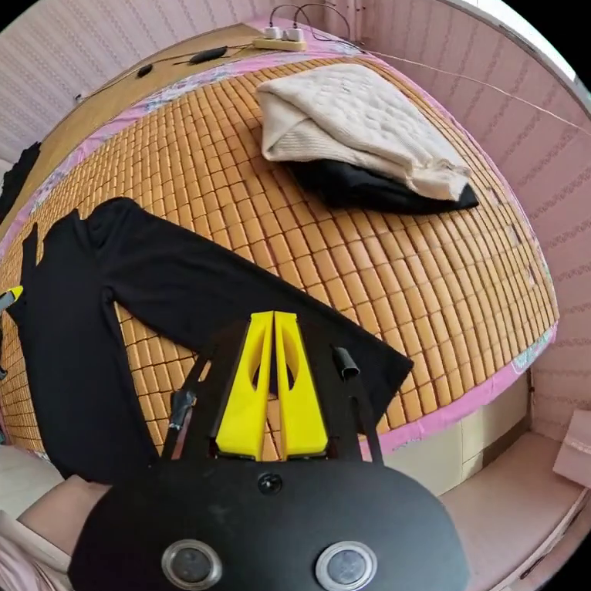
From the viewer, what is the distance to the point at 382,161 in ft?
0.741

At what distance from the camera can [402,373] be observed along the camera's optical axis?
23.5cm

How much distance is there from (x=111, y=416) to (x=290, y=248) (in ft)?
1.252

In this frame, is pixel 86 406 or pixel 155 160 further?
pixel 155 160

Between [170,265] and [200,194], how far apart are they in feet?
0.413

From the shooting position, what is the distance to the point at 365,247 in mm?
271

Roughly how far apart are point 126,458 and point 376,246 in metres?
0.499

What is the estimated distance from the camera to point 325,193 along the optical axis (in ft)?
0.876

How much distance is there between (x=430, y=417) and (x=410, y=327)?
4.89 inches

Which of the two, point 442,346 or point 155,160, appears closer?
point 442,346

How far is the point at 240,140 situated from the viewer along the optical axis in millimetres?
321

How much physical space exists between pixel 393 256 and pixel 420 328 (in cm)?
9.6

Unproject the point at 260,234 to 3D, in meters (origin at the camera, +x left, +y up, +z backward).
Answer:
(0.045, 0.081, -0.279)

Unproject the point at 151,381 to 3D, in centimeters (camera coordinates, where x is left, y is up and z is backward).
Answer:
(20.0, -11.9, -24.3)

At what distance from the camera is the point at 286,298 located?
0.848 feet

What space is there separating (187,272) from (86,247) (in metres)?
0.268

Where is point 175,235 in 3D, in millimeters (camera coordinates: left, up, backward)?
(174, 91, -281)

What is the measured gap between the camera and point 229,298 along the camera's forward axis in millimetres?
260

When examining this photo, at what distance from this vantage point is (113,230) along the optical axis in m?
0.283

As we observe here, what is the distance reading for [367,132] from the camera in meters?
0.229
